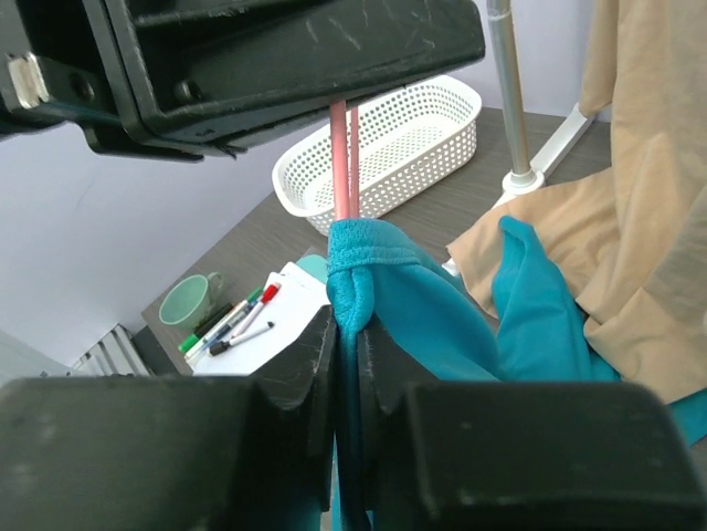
Estimate the camera's range to pixel (491, 90). Answer in a sentence. It's 77.0 centimetres away.
How far away from the viewer does pixel (349, 54) sit? Tell me briefly. Approximately 10.4 centimetres.
I'd like to know the distance between pixel (424, 136) and pixel (442, 83). Tell me briefly. About 9.7 centimetres apart.
For pixel (442, 83) and pixel (271, 85), which is farther from the camera? Answer in a sentence. Pixel (442, 83) is further away.
Distance from camera: which is greater, pixel (615, 132) or pixel (424, 136)? Tell me briefly. Pixel (424, 136).
Give me the depth of pixel (239, 367). Tell me briefly. Close to 62.2 centimetres.
